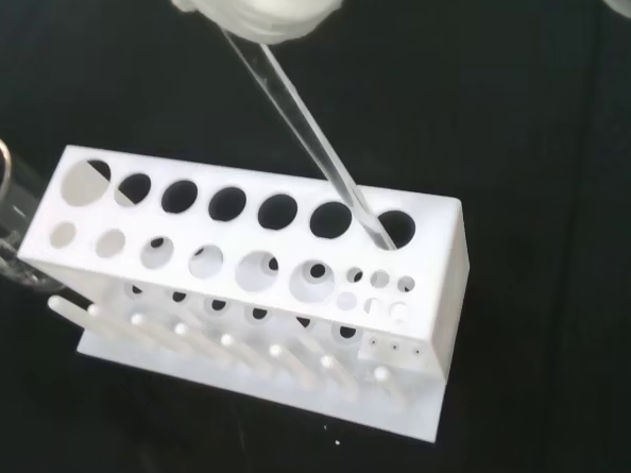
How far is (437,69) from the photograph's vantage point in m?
0.454

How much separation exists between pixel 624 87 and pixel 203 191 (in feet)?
0.899

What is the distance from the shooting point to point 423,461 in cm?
35.1

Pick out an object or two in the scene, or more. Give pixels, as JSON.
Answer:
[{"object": "glass rod", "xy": [311, 151]}, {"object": "white test tube rack", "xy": [249, 265]}]

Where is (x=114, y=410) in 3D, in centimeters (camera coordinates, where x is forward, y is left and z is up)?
(40.6, 12.4, -10.8)

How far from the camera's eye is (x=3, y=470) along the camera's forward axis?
408mm

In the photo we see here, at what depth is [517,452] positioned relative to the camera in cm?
34.2

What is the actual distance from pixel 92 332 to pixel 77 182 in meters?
0.092

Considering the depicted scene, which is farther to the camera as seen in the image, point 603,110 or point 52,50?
point 52,50

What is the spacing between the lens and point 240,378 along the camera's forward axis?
0.393 metres

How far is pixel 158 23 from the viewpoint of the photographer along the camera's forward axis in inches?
21.16

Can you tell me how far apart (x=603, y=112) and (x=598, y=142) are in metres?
0.023

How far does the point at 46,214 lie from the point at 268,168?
14.9 cm

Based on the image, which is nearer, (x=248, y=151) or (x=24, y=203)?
(x=24, y=203)

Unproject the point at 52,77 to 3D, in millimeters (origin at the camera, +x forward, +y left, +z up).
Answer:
(541, 216, 131)

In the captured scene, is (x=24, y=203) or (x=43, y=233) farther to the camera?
(x=24, y=203)

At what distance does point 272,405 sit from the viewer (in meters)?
0.384

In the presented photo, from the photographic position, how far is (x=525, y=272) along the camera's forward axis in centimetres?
38.0
